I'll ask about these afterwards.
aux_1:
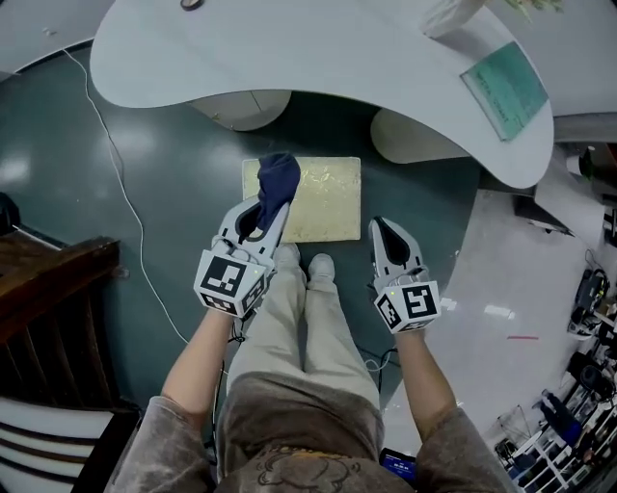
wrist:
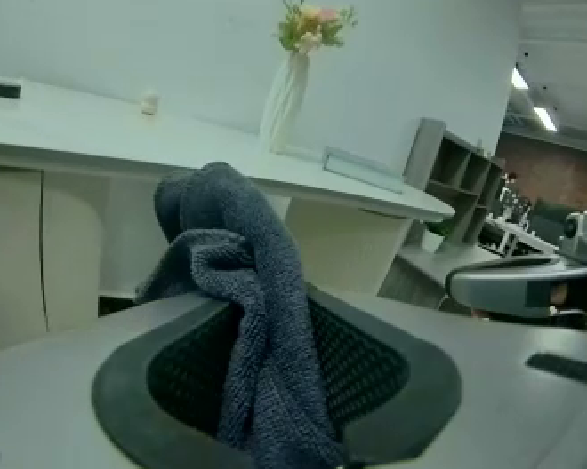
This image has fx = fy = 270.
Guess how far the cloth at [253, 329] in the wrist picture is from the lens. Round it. 4 inches
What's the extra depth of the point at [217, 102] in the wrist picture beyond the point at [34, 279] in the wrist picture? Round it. 17 inches
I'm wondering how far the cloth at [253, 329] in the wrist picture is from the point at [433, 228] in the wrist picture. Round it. 57 inches
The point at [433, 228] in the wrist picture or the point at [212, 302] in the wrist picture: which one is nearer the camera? The point at [212, 302] in the wrist picture
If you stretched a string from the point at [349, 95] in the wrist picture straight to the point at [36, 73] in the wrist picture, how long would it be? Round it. 40 inches
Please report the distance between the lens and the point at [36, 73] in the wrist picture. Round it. 17 inches
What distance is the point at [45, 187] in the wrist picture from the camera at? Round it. 9 inches
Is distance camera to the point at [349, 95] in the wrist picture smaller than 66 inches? Yes
